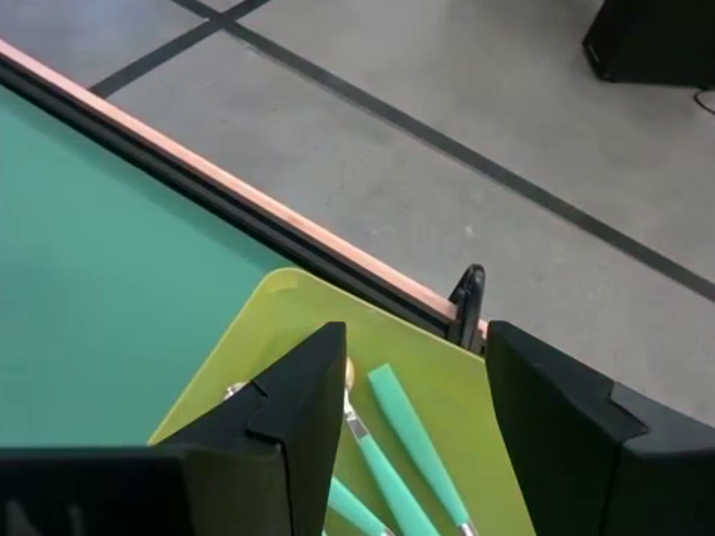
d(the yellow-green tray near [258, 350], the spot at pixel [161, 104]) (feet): 5.0
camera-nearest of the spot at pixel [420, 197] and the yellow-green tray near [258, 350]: yellow-green tray near [258, 350]
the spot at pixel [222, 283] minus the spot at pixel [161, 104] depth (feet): -4.1
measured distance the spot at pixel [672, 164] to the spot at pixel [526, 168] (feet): 2.0
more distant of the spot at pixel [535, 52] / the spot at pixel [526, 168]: spot at pixel [535, 52]
